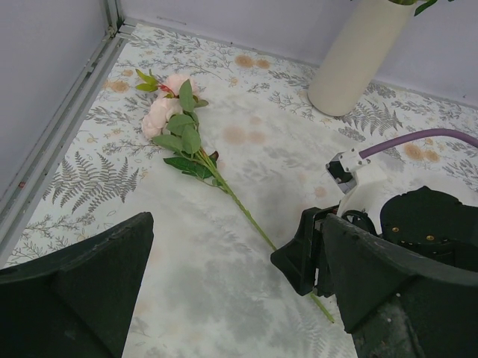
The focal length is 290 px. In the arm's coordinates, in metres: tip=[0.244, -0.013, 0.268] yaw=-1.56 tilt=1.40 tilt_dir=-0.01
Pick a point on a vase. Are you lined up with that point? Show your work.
Vase: pixel (369, 33)
Spot straight below the gripper: (202, 298)
Error right in the image: about 0.210 m
Error up in the image: about 0.355 m
Image right, in the arm's axes = (cos(yaw), sin(yaw)) = (cos(-1.56), sin(-1.56)) = (0.011, -1.000)
Image up, in the arm's axes = (-sin(yaw), cos(yaw)) = (1.000, 0.011)
Move = error right * image right + error up * image up = 0.210 * (0.011, -1.000) + 0.355 * (1.000, 0.011) = (0.357, -0.206) m
Target = tip + move = (0.244, -0.013) + (0.357, -0.206) = (0.601, -0.219) m
Length of the move = sqrt(0.357^2 + (-0.206)^2) = 0.412 m
Lined up (within 0.02 m)? 0.412 >= 0.02, so no
